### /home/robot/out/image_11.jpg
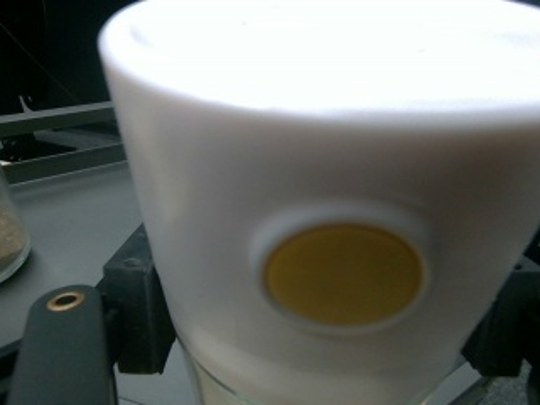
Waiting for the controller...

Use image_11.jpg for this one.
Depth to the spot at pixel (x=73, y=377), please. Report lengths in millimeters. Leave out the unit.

50

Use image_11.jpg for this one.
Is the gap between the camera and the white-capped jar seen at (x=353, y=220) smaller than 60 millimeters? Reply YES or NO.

YES

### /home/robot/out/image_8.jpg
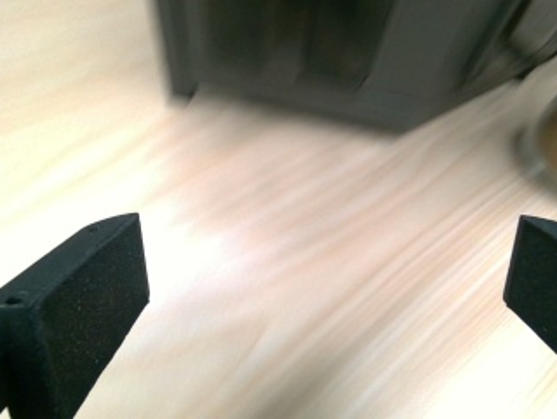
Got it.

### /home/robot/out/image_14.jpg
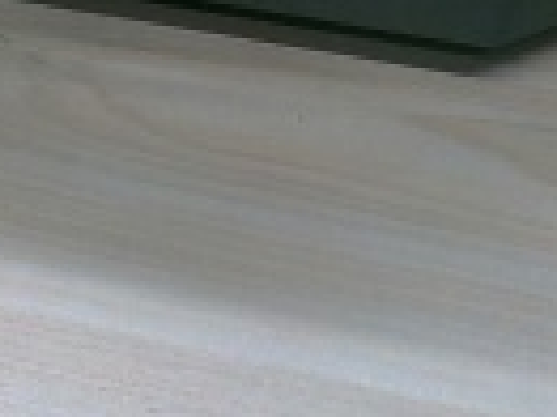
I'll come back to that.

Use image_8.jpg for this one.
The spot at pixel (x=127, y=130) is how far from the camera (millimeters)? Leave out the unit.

254

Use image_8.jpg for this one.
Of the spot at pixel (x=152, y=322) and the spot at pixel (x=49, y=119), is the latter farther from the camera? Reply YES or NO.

YES

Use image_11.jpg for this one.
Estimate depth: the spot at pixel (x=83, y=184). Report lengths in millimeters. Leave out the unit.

319

